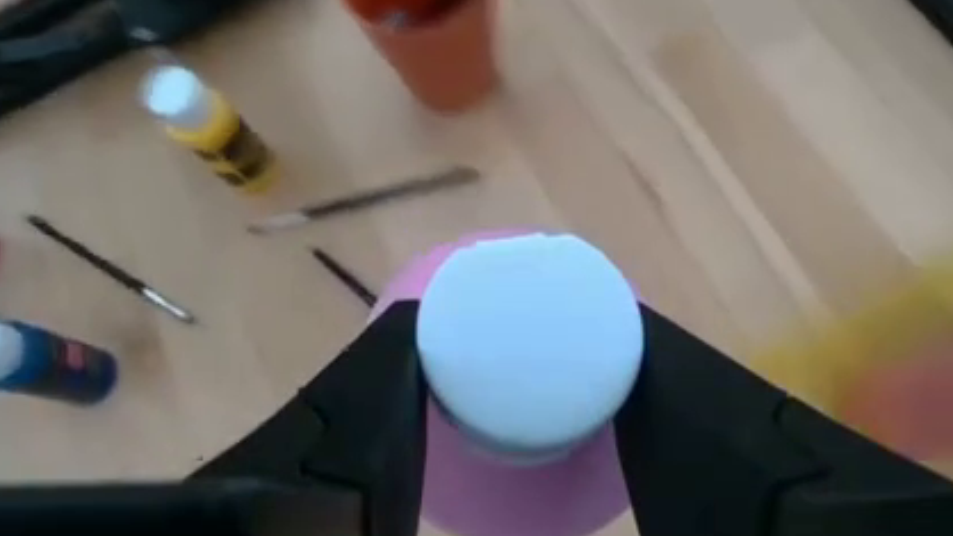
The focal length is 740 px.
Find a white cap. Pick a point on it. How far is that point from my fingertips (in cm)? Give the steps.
Where the fingertips would meet: at (526, 335), depth ≈ 10.9 cm
White cap: at (532, 338), depth ≈ 8.7 cm
Forward = object depth - fingertip depth = 8.7 - 10.9 = -2.2 cm
Right of the fingertips ≈ -0.1 cm
Down from the fingertips ≈ -0.3 cm
Straight-line distance = √(forward² + right² + down²) = √((-2.2)² + (-0.1)² + (-0.3)²) = 2.2 cm
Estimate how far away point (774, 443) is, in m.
0.065
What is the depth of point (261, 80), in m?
0.481
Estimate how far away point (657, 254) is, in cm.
40.0
